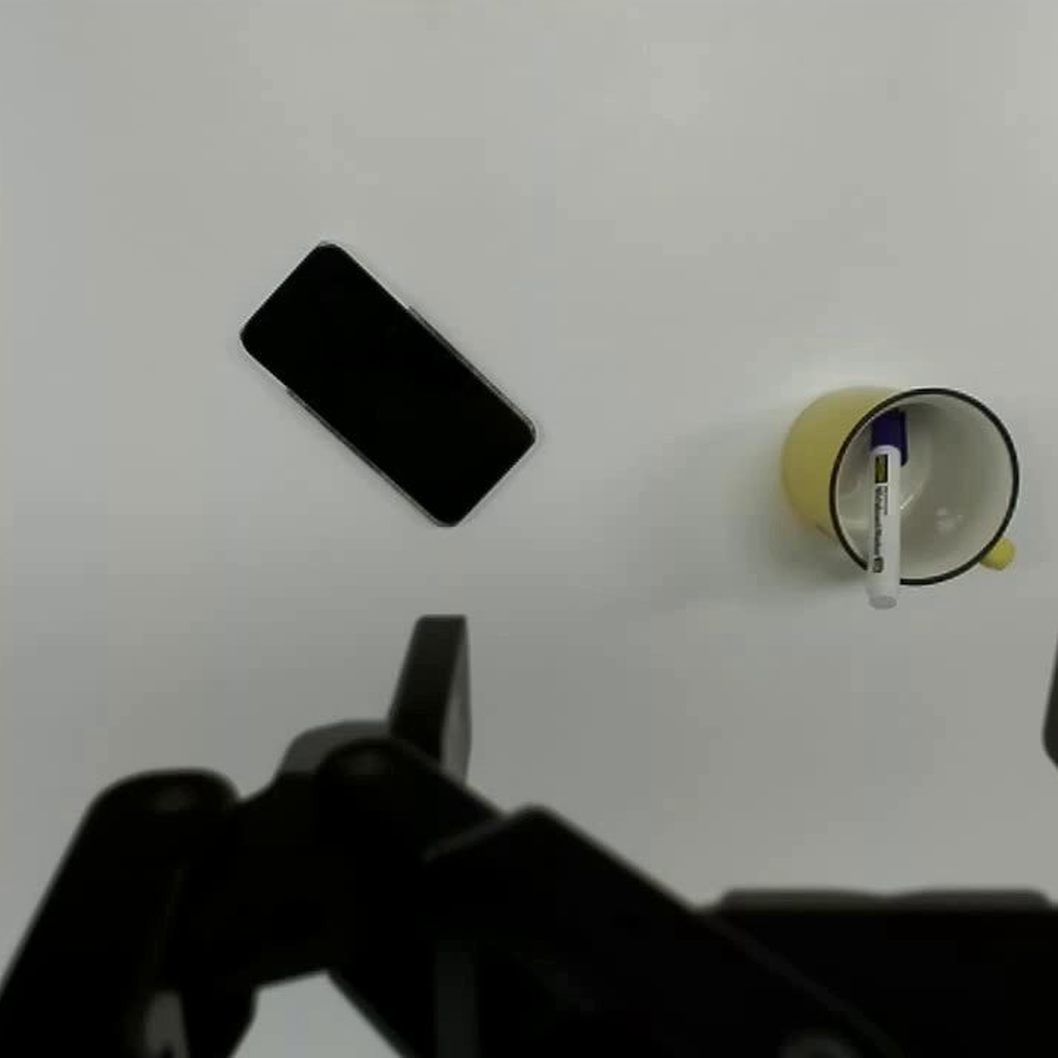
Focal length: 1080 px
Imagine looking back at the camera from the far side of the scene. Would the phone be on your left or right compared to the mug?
right

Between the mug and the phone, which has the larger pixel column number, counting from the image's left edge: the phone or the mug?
the mug

